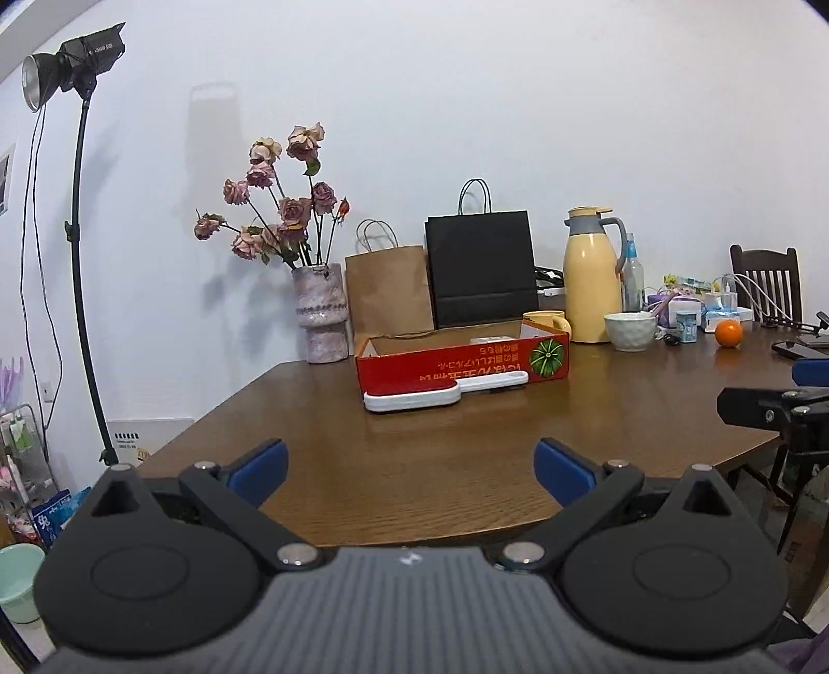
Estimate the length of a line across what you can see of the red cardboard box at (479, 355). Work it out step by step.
Actual span ≈ 32.1 cm
Endpoints: (356, 367), (568, 347)
Apparent span = √((568 - 356)² + (367 - 347)²) = 213 px
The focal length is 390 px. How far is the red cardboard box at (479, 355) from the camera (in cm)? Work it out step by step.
Distance from the camera = focal length × actual span / apparent span = 390 × 32.1 / 213 = 58.8 cm
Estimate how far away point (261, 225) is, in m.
0.971
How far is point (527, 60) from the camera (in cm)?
91.0
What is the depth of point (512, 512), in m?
0.259
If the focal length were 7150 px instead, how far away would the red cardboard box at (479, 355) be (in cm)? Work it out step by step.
Distance from the camera = focal length × actual span / apparent span = 7150 × 32.1 / 213 = 1077.5 cm
